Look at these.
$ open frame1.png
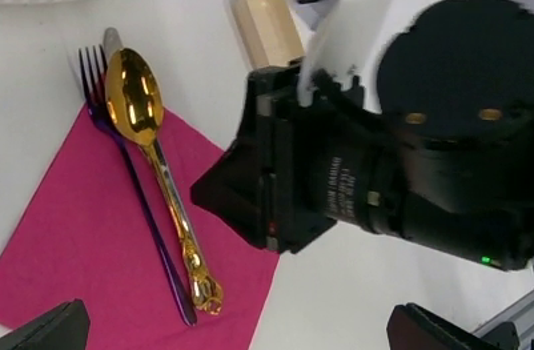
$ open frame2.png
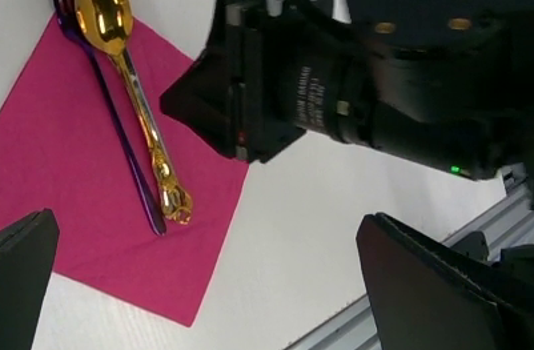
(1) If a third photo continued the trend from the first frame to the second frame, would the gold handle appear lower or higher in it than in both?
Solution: Higher
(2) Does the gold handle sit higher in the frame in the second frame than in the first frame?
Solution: Yes
